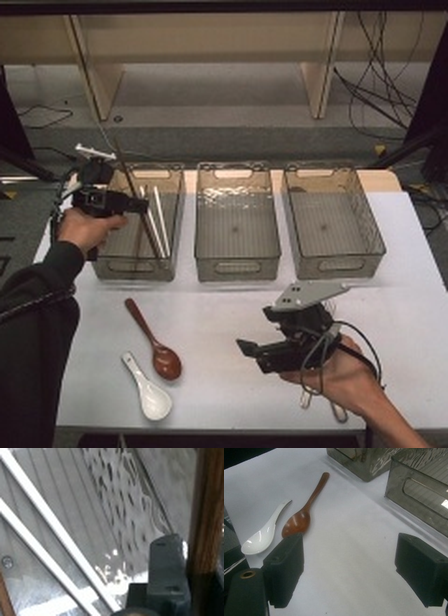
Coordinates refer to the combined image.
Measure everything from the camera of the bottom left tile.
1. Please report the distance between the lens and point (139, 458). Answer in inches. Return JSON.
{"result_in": 7.9}
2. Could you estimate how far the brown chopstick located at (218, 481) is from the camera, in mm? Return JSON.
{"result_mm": 69}
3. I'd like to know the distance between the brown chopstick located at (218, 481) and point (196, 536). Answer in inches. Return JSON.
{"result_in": 0.6}
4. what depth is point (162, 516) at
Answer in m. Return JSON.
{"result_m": 0.193}
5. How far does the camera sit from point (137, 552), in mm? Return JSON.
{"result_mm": 230}
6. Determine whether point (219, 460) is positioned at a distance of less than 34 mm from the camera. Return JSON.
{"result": false}
